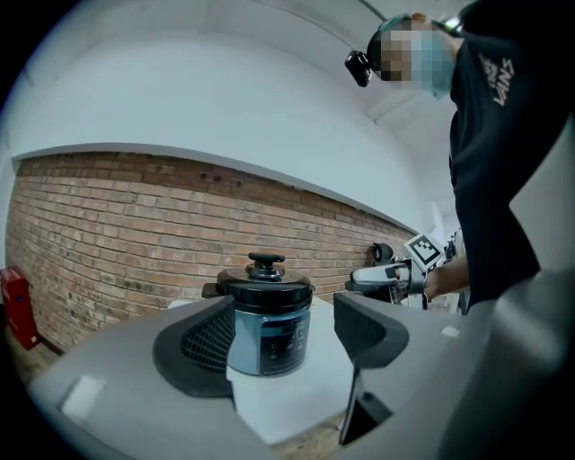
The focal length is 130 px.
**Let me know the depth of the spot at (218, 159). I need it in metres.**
Around 0.550m.

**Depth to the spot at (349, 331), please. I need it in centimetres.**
Around 6.5cm.

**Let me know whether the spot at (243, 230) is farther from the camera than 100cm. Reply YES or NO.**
NO.

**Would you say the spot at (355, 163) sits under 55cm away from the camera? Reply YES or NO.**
NO.

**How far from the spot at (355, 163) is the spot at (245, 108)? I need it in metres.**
Around 0.870m.

